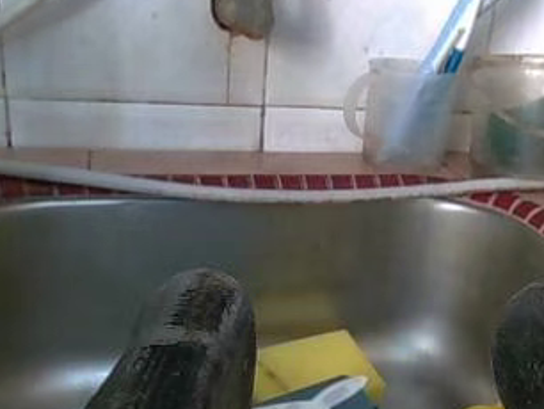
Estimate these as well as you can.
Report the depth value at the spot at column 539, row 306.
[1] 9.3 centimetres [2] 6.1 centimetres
1
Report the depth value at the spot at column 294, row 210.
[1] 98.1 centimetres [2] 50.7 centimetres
2
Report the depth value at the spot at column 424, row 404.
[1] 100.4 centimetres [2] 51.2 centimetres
2
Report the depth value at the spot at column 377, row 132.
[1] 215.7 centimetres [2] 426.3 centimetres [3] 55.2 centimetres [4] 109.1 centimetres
3
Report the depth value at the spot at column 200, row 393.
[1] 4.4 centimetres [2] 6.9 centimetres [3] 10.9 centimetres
2
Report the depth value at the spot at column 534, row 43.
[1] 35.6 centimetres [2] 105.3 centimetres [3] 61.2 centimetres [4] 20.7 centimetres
3
